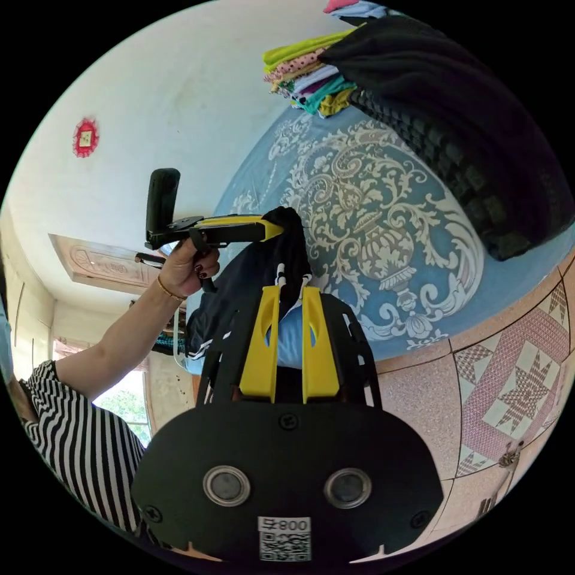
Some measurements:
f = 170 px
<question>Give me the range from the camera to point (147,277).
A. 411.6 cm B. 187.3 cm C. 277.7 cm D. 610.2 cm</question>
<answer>B</answer>
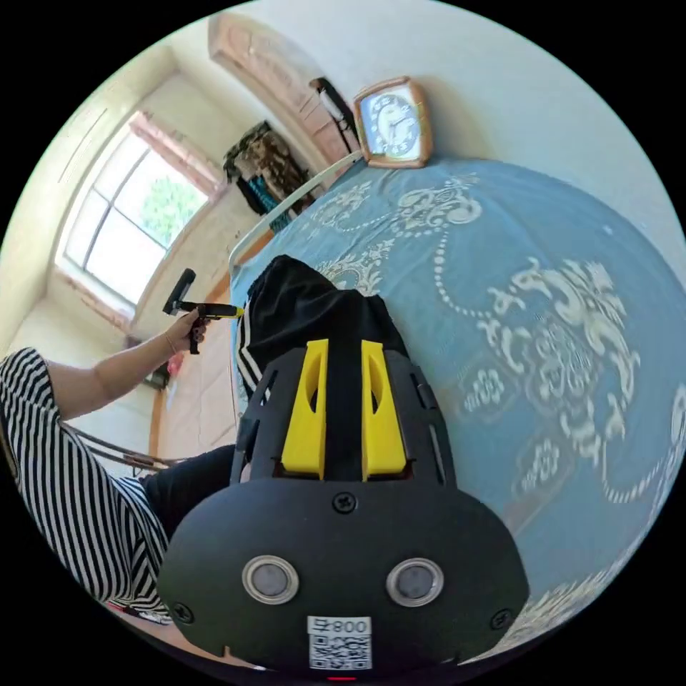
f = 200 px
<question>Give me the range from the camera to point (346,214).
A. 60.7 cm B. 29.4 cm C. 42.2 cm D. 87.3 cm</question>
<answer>A</answer>
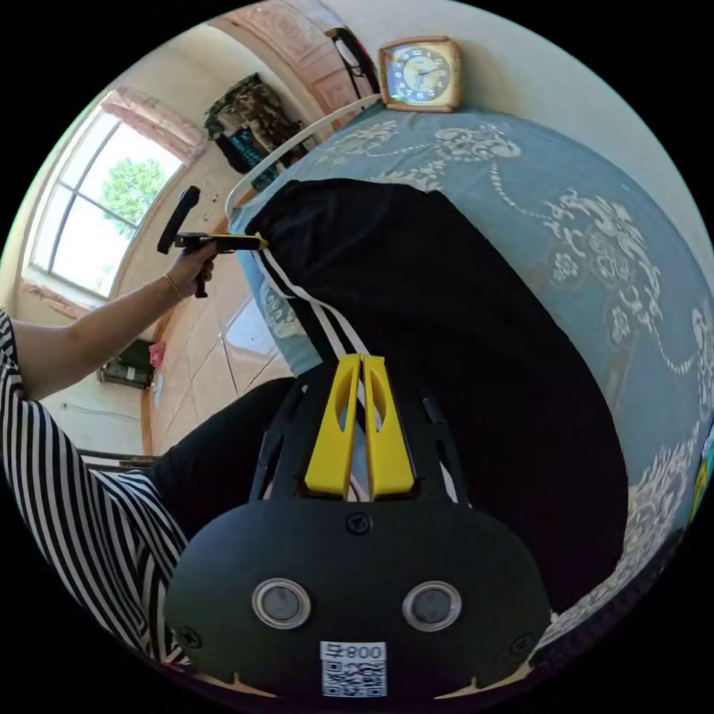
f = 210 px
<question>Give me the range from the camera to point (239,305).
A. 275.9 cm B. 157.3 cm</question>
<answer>B</answer>
